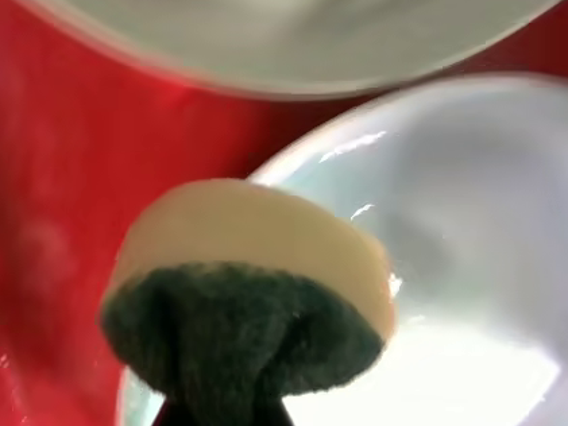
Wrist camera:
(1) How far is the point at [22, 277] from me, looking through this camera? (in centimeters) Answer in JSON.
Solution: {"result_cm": 11}
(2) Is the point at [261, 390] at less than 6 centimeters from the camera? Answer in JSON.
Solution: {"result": false}
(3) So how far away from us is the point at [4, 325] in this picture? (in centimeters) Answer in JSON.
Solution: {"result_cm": 11}
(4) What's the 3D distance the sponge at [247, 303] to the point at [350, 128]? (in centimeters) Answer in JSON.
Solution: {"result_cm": 7}
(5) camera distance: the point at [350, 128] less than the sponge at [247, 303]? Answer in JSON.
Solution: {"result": false}
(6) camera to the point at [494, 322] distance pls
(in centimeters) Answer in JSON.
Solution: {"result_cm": 16}
